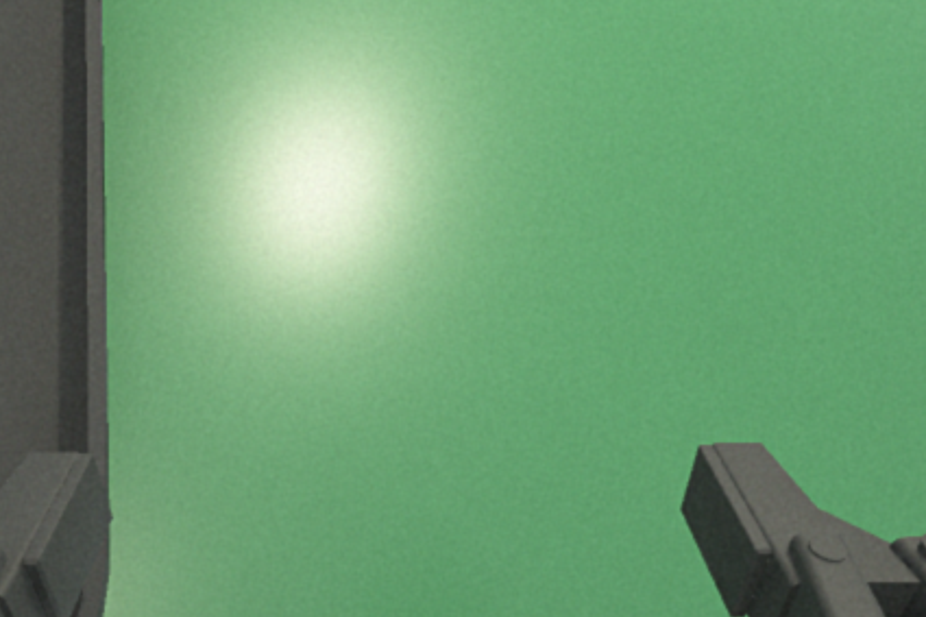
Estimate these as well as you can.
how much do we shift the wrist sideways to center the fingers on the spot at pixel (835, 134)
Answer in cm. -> Roughly 17.8 cm to the right.
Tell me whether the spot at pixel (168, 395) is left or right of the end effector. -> Looks like left.
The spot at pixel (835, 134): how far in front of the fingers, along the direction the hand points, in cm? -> Still 20.4 cm.
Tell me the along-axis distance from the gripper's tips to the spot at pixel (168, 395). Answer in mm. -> 47 mm ahead.
